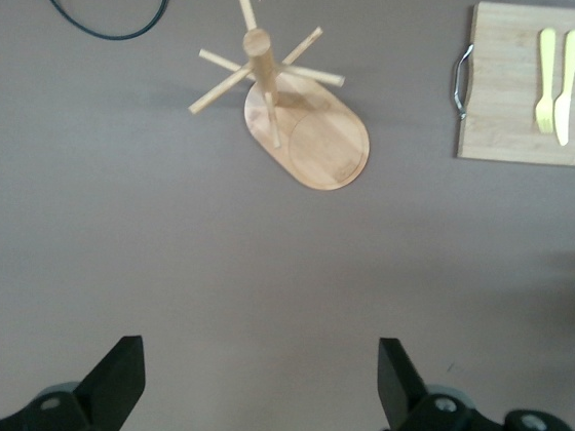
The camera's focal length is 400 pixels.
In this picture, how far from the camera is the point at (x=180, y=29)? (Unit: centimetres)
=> 62.0
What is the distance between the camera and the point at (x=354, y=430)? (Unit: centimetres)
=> 69.5
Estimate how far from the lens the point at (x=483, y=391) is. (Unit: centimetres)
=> 68.9
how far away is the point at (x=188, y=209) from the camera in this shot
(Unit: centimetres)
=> 65.1
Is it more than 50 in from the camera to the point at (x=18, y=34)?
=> no
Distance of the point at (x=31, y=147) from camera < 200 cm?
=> yes
